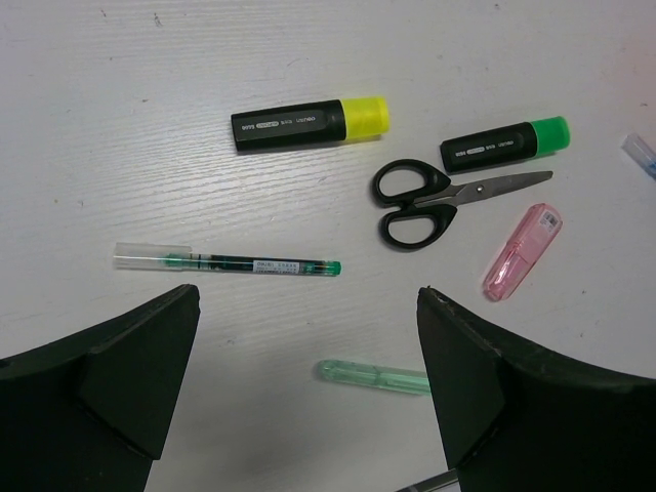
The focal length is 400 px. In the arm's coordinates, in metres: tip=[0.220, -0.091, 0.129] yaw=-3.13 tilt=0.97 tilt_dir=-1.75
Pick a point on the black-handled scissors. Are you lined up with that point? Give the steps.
Black-handled scissors: pixel (434, 202)
Where the gripper would land if it went straight down: (263, 286)
Gap right in the picture ≈ 0.122 m
Gap up in the picture ≈ 0.061 m
Picture right, in the arm's axes = (cos(yaw), sin(yaw)) = (cos(-3.13), sin(-3.13)) = (-1.000, -0.012)
Picture up, in the arm's axes = (-sin(yaw), cos(yaw)) = (0.012, -1.000)
Move = gap right × picture right + gap up × picture up = 0.122 × (-1.000, -0.012) + 0.061 × (0.012, -1.000) = (-0.121, -0.062) m
Goal = tip + move = (0.220, -0.091) + (-0.121, -0.062) = (0.099, -0.153) m
Distance to move = √((-0.121)² + (-0.062)²) = 0.136 m
Lined up (within 0.02 m)? 0.136 ≥ 0.02, so no
